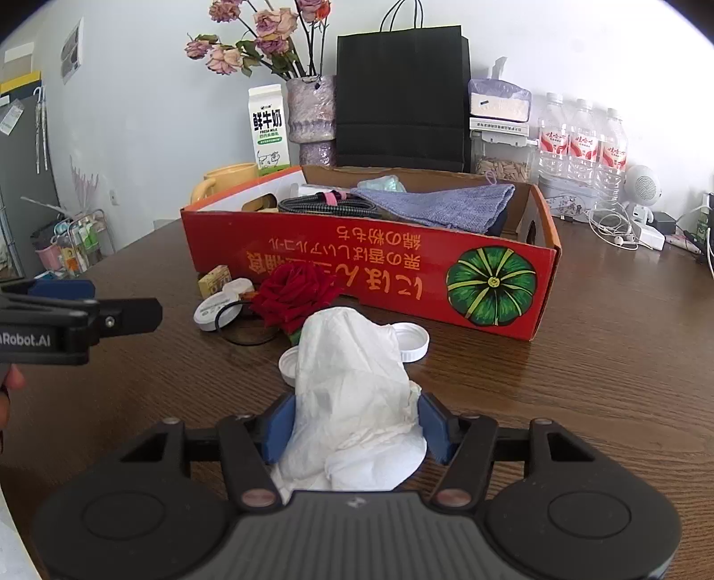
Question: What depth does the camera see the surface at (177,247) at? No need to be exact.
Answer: 16 inches

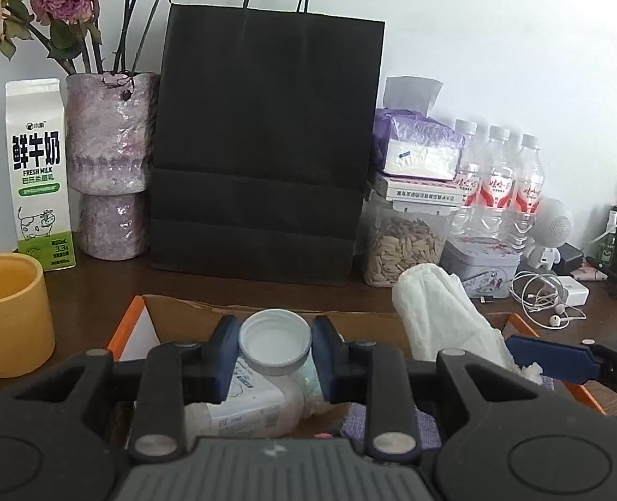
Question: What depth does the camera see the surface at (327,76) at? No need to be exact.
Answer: 17 inches

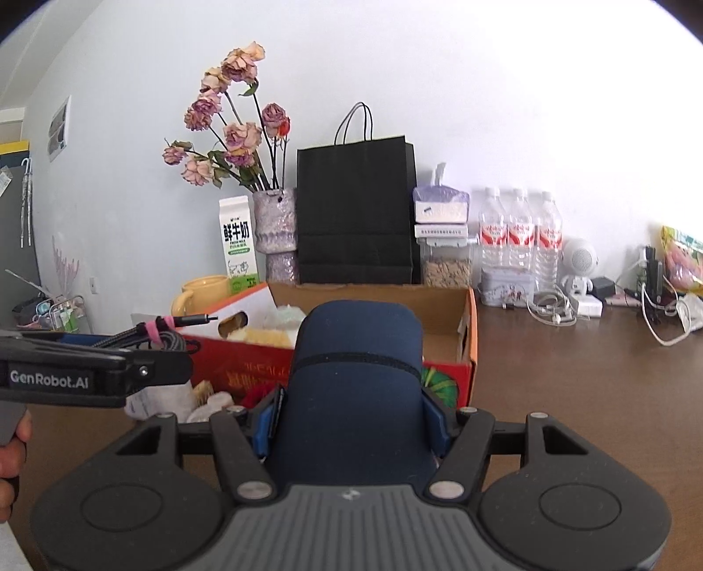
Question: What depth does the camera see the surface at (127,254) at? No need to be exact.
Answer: 44 inches

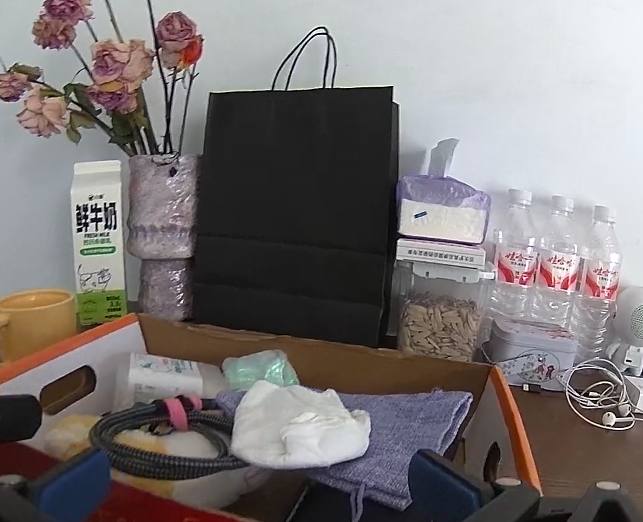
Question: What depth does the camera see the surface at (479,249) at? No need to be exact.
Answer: 19 inches

